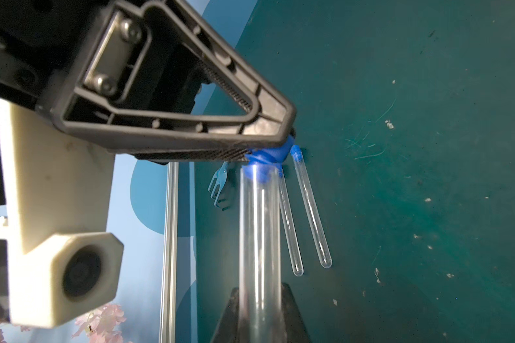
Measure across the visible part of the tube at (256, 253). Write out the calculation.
True size ≈ 1.5 cm
Endpoints: (239, 254), (280, 253)
Apparent size = sqrt((280 - 239)^2 + (254 - 253)^2) = 41 px
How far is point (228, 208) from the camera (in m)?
0.484
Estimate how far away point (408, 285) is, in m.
0.185
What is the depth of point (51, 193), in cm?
8.2
